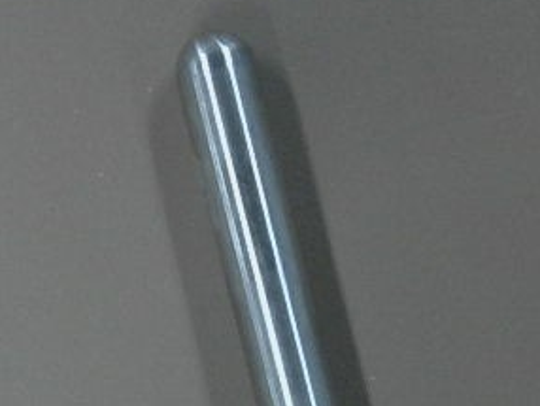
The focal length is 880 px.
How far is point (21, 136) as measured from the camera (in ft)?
0.883

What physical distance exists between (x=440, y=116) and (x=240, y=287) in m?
0.086

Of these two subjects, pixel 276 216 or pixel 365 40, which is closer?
pixel 276 216

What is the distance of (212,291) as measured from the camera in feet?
0.911

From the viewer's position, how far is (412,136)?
0.289 m

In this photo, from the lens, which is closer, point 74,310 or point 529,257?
point 74,310

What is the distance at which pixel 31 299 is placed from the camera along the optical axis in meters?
0.268

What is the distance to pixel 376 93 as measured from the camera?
0.943ft

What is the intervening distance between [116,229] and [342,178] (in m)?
0.074

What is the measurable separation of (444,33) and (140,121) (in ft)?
0.329

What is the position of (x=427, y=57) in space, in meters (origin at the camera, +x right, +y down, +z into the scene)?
(0.049, -0.046, 0.290)

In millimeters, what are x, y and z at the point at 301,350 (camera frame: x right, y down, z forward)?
(9, 44, 264)

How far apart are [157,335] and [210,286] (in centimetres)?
2.3

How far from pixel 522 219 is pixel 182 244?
0.110 meters

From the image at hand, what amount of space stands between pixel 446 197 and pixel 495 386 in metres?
0.064

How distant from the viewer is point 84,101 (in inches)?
10.72

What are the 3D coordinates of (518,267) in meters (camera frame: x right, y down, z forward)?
(0.080, 0.021, 0.294)

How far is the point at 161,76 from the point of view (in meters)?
0.277

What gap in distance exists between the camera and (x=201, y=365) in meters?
0.276

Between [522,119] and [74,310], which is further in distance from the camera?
[522,119]

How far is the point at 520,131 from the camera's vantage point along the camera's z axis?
11.59 inches
